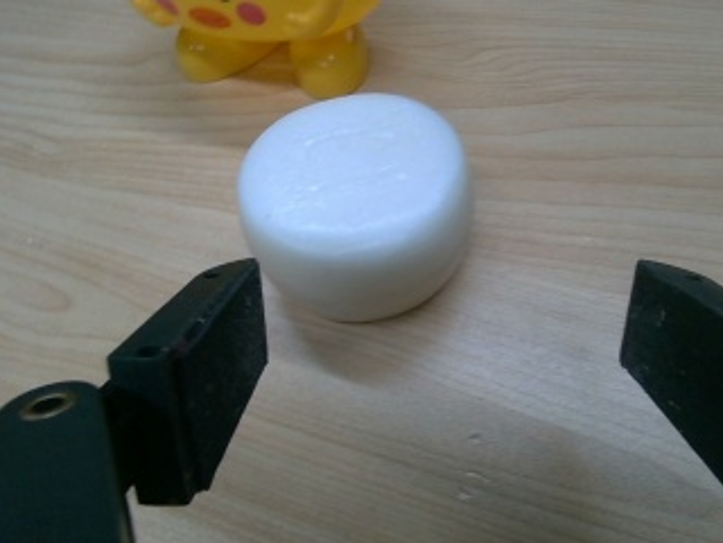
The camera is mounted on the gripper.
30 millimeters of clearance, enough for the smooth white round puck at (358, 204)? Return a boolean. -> False
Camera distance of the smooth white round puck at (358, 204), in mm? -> 122 millimeters.
